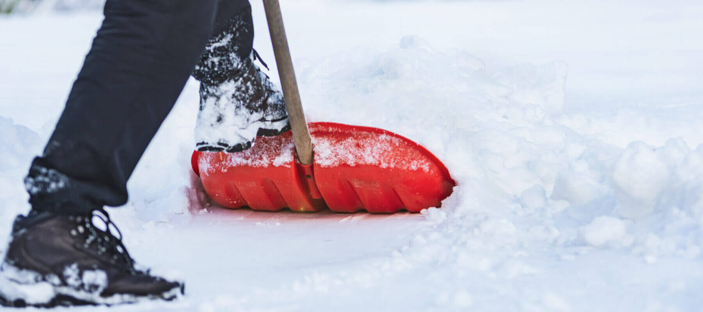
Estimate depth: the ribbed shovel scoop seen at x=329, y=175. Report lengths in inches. 52.0 inches
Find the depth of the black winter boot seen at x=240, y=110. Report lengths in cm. 127.2 centimeters
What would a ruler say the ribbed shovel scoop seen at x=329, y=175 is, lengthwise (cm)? 46.1 centimeters
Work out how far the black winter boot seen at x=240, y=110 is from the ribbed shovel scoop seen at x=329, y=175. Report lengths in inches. 7.8 inches
